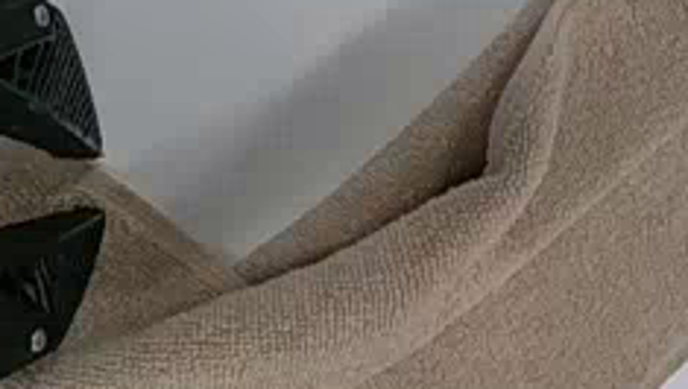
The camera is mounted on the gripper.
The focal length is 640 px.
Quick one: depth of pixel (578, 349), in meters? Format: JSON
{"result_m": 0.269}
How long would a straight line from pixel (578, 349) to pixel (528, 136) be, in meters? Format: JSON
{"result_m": 0.102}
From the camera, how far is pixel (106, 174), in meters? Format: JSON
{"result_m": 0.195}
